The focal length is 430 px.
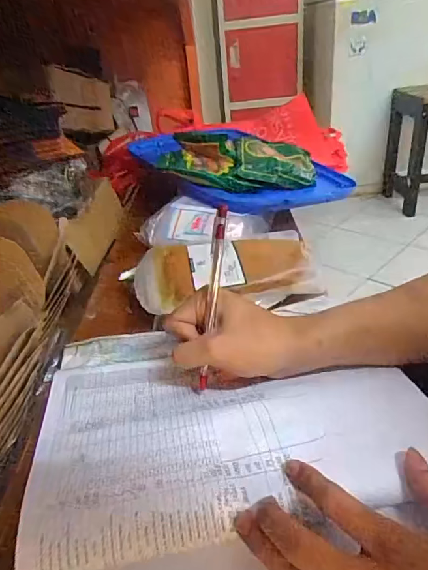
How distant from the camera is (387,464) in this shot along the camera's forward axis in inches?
11.12

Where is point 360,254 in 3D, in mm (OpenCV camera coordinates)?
(613, -130, 1783)

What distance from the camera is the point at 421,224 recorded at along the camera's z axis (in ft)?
5.690

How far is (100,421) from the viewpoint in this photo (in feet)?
1.098

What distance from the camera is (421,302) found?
1.137 feet

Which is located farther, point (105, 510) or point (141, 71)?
point (141, 71)

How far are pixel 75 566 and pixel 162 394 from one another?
0.457 ft

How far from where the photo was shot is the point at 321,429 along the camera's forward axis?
30.8 cm

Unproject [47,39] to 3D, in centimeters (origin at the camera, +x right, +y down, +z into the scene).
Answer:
(-48.2, -71.0, 123.1)

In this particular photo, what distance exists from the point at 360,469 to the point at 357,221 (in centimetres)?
161.2

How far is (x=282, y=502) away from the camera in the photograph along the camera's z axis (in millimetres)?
259

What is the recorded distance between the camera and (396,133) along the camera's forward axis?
70.31 inches

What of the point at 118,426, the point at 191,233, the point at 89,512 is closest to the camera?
the point at 89,512

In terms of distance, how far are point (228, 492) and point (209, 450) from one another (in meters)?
0.034

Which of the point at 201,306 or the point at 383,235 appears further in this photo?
the point at 383,235

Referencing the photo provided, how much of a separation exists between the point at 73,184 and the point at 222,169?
23.8cm

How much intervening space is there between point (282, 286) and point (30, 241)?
0.282m

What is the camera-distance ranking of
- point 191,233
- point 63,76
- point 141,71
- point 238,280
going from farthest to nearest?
point 141,71, point 63,76, point 191,233, point 238,280

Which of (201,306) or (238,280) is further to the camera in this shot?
(238,280)

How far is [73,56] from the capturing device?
4.214ft

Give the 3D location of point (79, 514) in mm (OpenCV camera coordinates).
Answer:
(-83, 141, 263)

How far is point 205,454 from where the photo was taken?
0.971 ft

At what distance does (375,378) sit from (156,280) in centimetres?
25.2
